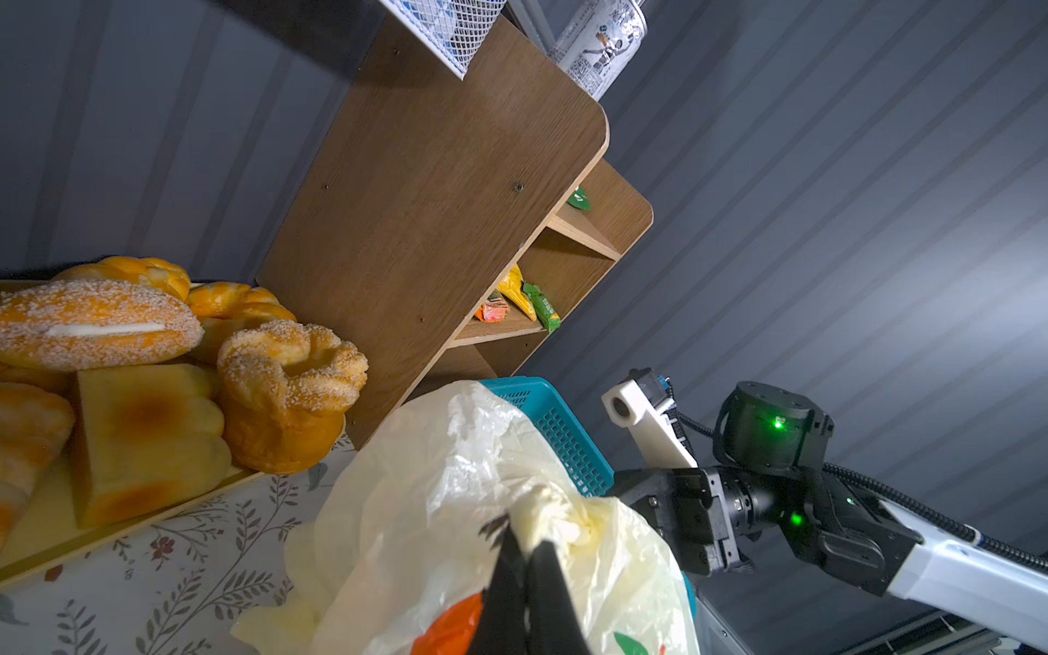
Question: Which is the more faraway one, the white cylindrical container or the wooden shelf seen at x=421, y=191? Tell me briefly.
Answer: The wooden shelf, it's more distant.

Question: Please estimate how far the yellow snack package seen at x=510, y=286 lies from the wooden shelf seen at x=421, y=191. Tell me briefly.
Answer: My estimate is 7.8 in.

